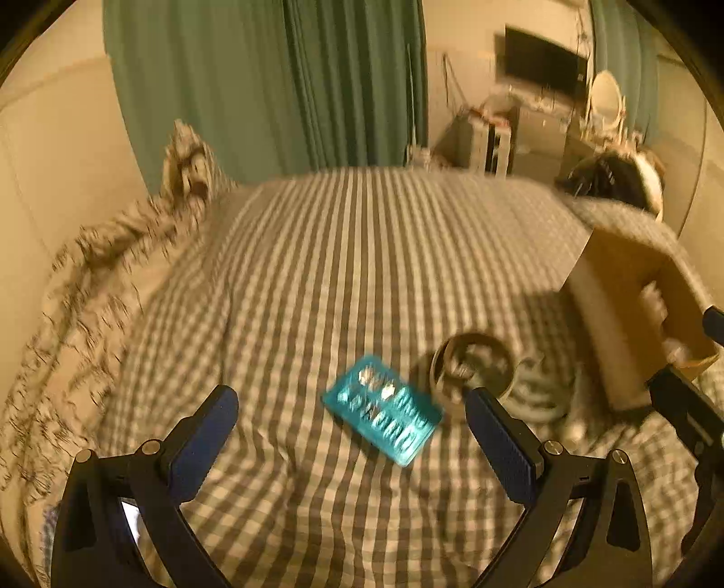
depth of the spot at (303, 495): 18.0 cm
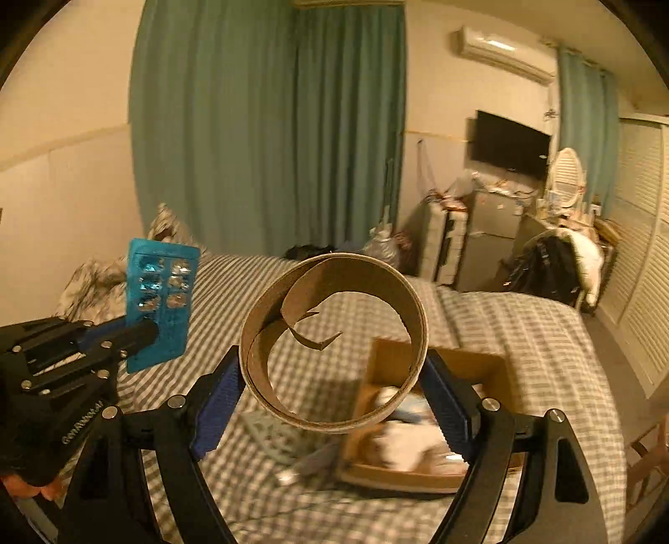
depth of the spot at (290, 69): 159.2 cm
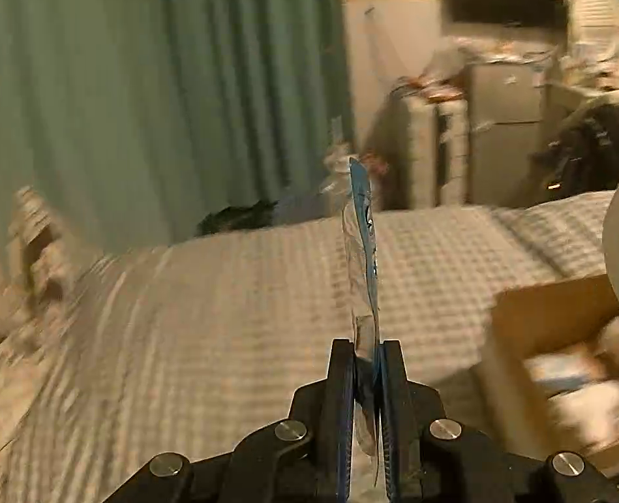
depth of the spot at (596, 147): 106.0 cm
